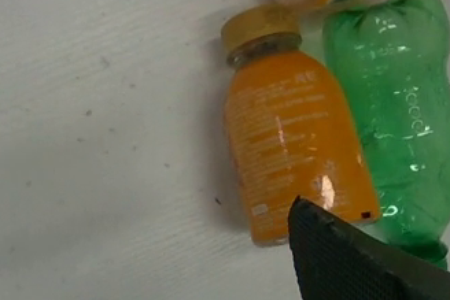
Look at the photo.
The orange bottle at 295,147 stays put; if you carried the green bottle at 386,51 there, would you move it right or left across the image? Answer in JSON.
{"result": "left"}
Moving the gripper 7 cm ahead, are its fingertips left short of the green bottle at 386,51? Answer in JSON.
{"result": true}
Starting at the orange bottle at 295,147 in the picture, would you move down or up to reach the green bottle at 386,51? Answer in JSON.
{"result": "up"}
